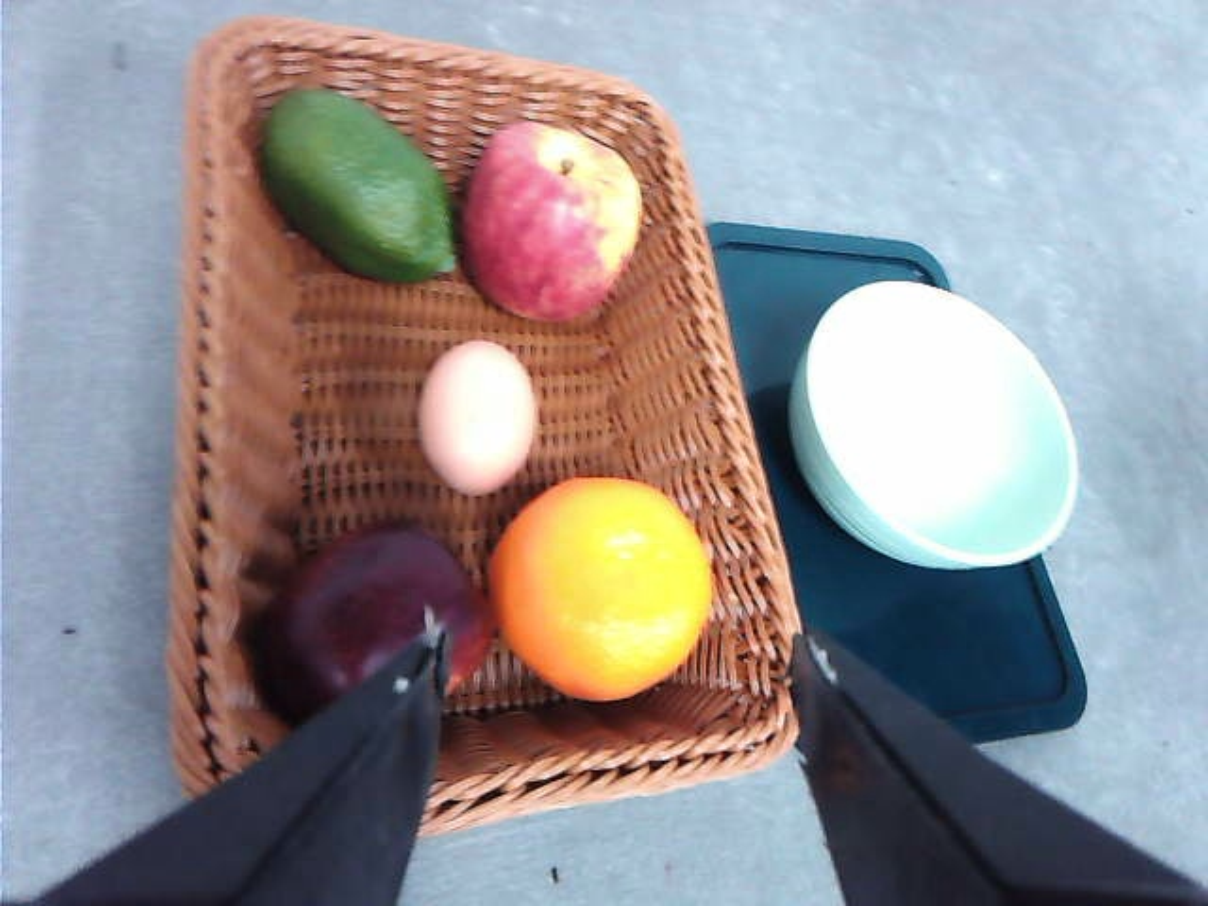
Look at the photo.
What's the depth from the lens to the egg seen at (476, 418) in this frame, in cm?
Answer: 31.0
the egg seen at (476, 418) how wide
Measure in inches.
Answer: 1.7
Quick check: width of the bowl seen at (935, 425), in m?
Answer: 0.137
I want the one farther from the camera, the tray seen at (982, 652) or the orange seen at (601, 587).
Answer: tray
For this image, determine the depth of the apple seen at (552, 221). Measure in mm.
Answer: 324
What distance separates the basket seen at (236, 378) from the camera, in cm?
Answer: 27.8
